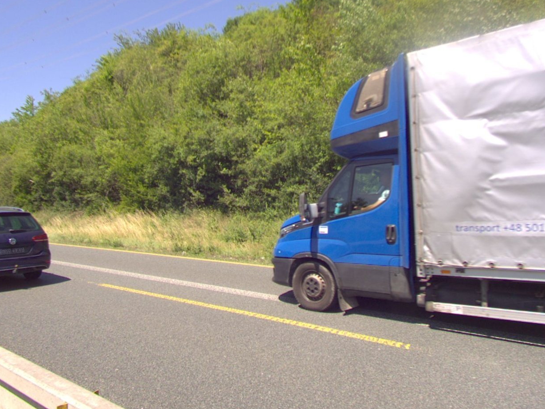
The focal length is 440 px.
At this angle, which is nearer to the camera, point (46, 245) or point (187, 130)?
point (46, 245)

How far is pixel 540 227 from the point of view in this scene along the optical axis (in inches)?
173

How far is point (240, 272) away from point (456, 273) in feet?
17.9

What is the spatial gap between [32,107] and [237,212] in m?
41.1

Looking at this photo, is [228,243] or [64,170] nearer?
[228,243]

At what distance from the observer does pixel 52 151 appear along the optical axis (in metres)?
24.1

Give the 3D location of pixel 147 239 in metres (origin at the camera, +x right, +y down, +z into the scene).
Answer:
(-4.79, 1.30, 16.50)

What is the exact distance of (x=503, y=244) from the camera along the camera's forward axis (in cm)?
469

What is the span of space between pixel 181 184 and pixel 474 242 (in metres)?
14.4

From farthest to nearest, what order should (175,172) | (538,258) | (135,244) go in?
1. (175,172)
2. (135,244)
3. (538,258)

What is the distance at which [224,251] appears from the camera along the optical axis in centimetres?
1268

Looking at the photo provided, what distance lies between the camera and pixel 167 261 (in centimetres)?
1165

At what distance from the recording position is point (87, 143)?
2658 centimetres

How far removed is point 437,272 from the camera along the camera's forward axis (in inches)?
199

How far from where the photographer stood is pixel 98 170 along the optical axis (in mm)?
22755

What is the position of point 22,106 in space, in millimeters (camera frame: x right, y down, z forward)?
(-27395, -10441, 46558)

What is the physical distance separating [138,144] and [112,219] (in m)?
3.71

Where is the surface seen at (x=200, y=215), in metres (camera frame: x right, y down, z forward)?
(-2.85, 0.43, 17.11)

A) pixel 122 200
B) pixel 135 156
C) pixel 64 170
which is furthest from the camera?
pixel 64 170

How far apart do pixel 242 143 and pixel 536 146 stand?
12595 millimetres

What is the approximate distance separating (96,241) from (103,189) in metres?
16.2

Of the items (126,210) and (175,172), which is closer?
(175,172)

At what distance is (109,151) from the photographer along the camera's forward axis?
66.7 feet
